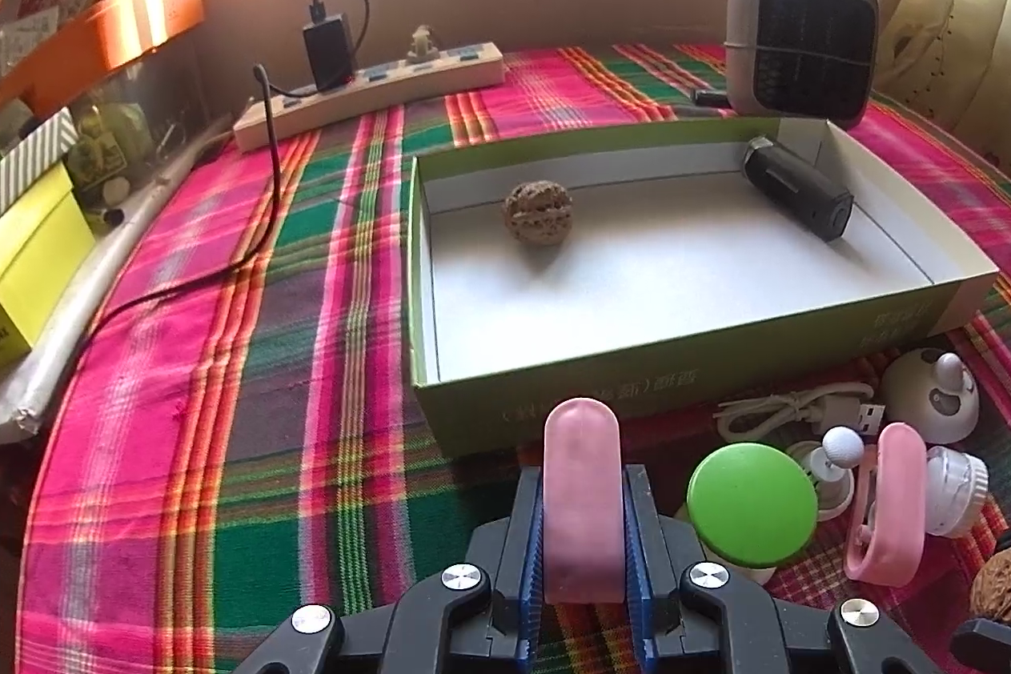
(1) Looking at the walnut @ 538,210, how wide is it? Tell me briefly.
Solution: It measures about 3.0 cm.
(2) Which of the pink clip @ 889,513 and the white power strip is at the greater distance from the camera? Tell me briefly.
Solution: The white power strip is deeper.
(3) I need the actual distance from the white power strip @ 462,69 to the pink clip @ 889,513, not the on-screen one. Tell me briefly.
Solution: It's about 42.6 cm.
